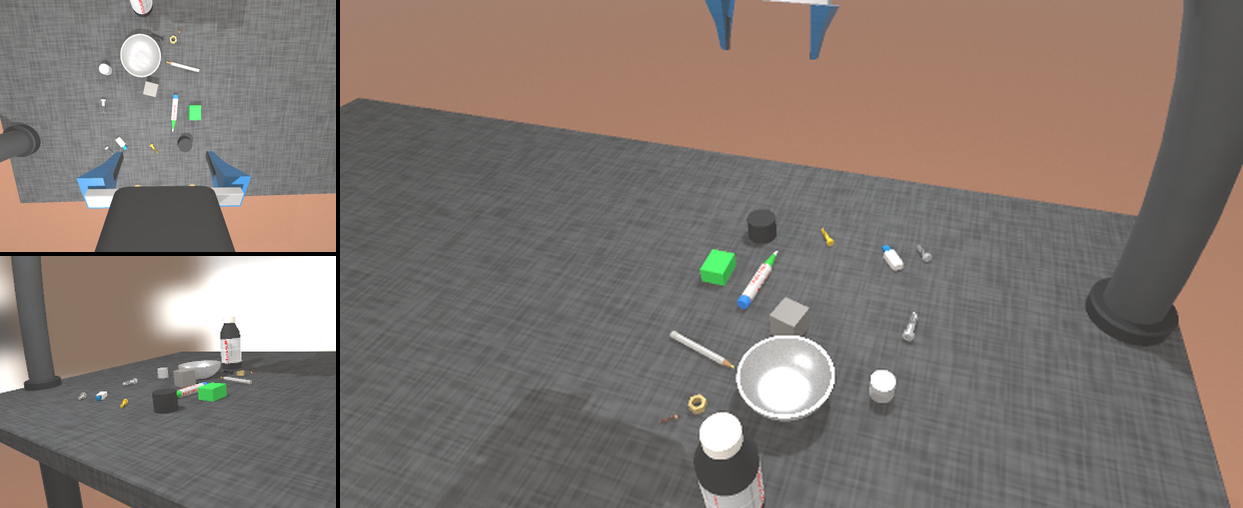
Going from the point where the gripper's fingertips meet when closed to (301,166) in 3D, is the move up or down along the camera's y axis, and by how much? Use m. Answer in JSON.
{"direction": "down", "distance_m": 0.097}

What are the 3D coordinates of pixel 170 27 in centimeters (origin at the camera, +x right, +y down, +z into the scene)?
(0.8, -24.6, 38.4)

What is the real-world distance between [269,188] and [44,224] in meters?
1.692

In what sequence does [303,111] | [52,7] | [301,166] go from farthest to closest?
[301,166] → [303,111] → [52,7]

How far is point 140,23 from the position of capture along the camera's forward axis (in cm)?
38.1

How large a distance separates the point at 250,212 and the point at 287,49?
1.342 meters

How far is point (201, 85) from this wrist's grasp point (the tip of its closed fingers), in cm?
31.6

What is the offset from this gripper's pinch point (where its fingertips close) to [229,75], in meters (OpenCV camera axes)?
(0.168, -0.161, 0.265)

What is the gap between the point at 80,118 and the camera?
424mm

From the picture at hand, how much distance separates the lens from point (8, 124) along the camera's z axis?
0.424 metres

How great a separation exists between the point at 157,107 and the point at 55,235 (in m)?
1.614

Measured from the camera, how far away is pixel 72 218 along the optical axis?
1.272 m

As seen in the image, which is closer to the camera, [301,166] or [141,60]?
[141,60]

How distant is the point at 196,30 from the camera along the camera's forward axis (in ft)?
1.266

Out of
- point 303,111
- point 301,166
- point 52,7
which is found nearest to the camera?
point 52,7

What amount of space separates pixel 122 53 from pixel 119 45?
1.51 inches

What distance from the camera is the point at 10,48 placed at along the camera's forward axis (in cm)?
38.7

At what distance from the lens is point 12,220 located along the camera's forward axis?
49.87 inches

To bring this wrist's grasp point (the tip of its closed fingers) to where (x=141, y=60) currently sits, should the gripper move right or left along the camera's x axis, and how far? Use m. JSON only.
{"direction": "left", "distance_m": 0.065}

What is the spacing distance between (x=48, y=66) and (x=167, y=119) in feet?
1.107

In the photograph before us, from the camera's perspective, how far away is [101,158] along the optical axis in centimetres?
44.8

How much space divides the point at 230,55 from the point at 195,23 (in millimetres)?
120

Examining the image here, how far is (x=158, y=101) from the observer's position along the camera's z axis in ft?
1.373

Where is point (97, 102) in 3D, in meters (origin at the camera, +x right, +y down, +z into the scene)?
(-0.191, -0.064, 0.417)

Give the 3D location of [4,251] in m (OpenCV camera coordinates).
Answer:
(-1.414, 1.090, 1.327)

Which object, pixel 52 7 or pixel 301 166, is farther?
pixel 301 166
